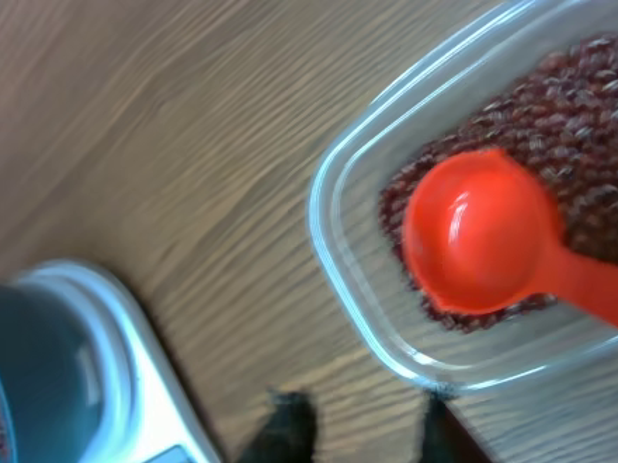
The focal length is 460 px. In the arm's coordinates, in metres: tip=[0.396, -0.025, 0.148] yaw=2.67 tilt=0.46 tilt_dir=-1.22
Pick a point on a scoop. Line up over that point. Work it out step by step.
Scoop: pixel (488, 257)
Where the gripper would land: (458, 309)
Gap right in the picture ≈ 0.011 m
Gap up in the picture ≈ 0.021 m
Picture right, in the arm's axes = (cos(yaw), sin(yaw)) = (cos(2.67), sin(2.67)) = (-0.891, 0.454)
Picture up, in the arm's axes = (-sin(yaw), cos(yaw)) = (-0.454, -0.891)
Move = gap right * picture right + gap up * picture up = 0.011 * (-0.891, 0.454) + 0.021 * (-0.454, -0.891) = (-0.019, -0.014) m
Target = tip + move = (0.396, -0.025) + (-0.019, -0.014) = (0.377, -0.039) m
Distance to move = sqrt((-0.019)^2 + (-0.014)^2) = 0.024 m
Lined up before moving (within 0.02 m)? 0.024 >= 0.02, so no
